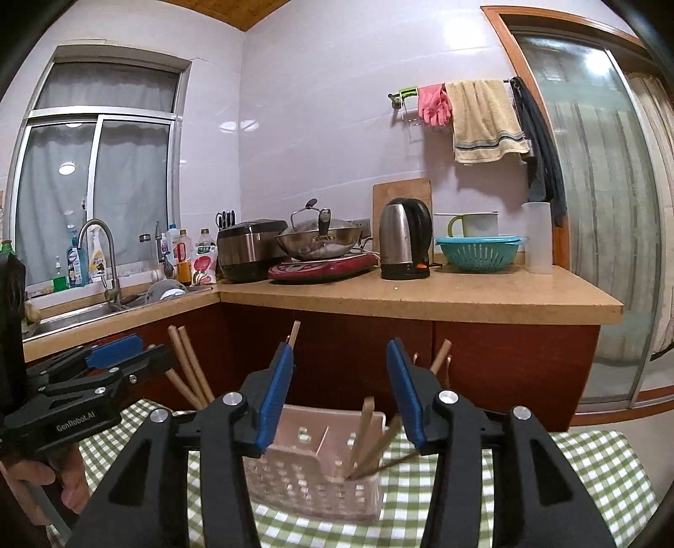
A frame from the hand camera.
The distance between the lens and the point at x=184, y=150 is 47 in.
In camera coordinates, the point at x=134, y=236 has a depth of 45 in.
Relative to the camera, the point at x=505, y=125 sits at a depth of 25 in.
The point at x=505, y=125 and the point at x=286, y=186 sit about 44 in from each other.
